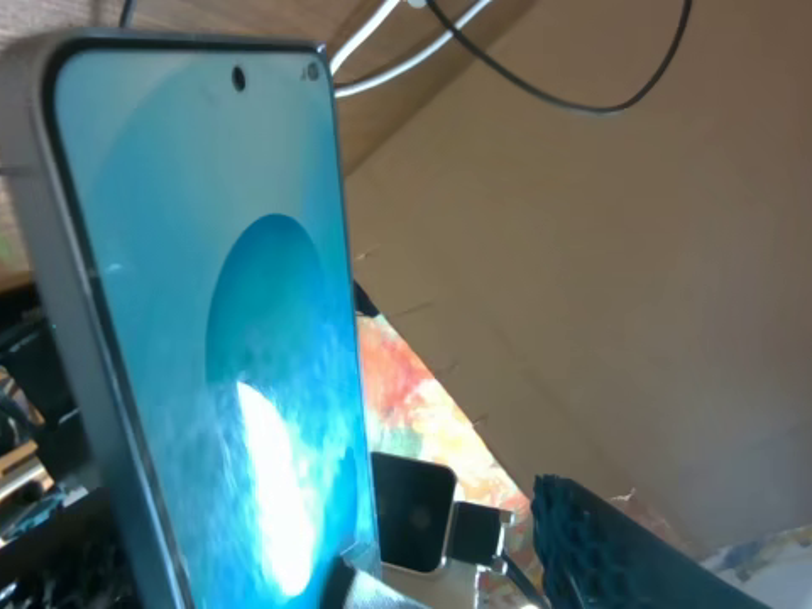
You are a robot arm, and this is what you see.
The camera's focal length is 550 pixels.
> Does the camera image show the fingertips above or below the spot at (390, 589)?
above
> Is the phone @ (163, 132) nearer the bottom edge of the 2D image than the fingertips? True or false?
false
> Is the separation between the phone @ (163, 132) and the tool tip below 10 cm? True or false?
true
